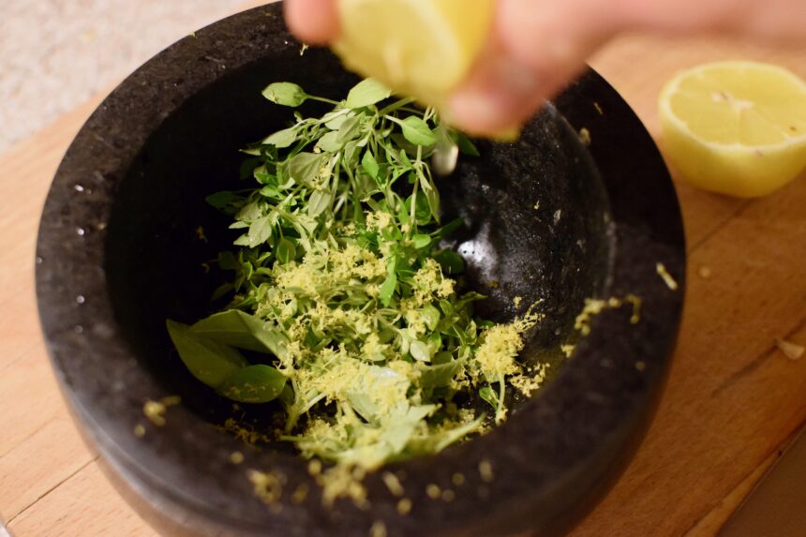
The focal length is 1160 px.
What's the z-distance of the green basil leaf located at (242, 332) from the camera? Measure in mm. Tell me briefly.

The green basil leaf located at (242, 332) lies at roughly 292 millimetres from the camera.

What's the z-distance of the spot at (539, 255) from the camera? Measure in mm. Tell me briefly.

The spot at (539, 255) lies at roughly 311 millimetres from the camera.

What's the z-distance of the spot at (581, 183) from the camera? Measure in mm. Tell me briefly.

The spot at (581, 183) lies at roughly 281 millimetres from the camera.

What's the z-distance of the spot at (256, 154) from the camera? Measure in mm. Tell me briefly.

The spot at (256, 154) lies at roughly 316 millimetres from the camera.

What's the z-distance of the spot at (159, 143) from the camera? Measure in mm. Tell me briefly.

The spot at (159, 143) lies at roughly 291 millimetres from the camera.

